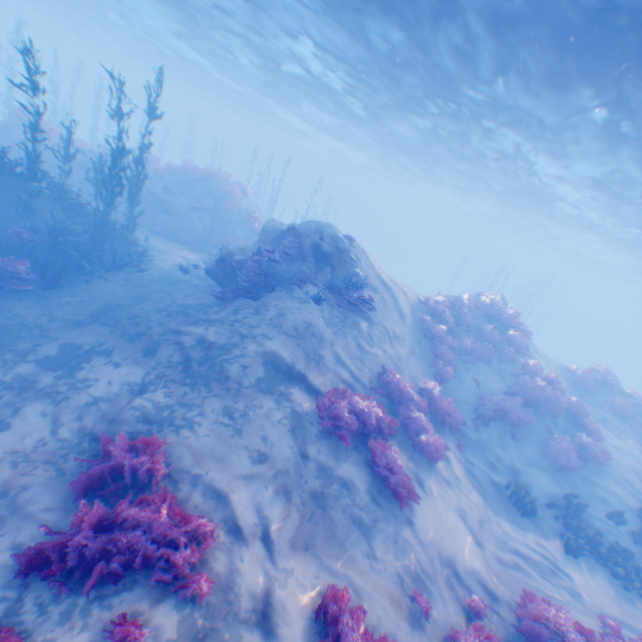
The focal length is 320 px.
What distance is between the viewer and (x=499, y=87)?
14039 millimetres

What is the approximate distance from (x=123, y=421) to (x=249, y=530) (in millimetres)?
3768

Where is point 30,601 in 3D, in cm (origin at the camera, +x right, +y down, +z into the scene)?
(-378, 365, 418)

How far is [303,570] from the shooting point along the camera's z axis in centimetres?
565

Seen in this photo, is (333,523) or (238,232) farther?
(238,232)

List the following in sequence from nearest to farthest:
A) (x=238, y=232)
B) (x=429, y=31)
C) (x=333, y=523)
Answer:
(x=333, y=523) → (x=429, y=31) → (x=238, y=232)

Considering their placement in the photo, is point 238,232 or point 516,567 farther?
point 238,232

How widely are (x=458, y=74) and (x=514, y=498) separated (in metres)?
17.3

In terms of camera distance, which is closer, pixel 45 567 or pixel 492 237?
pixel 45 567

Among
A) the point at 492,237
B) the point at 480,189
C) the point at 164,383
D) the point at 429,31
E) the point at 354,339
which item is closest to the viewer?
the point at 164,383

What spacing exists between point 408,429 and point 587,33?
1283cm

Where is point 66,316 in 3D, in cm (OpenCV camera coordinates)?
(-771, -14, 973)

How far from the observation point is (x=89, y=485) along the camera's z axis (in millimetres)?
5645

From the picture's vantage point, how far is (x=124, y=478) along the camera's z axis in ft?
18.5

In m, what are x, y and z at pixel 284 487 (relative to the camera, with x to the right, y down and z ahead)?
(-0.77, 3.49, 6.75)

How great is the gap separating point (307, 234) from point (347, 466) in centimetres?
860

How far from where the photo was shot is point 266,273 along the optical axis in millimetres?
11906

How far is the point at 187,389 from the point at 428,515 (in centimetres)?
680

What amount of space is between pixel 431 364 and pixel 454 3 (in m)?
12.5

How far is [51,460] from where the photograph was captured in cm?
629

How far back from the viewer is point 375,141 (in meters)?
32.4

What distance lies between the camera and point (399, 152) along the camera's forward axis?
32656mm

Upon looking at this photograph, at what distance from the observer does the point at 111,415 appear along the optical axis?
738cm
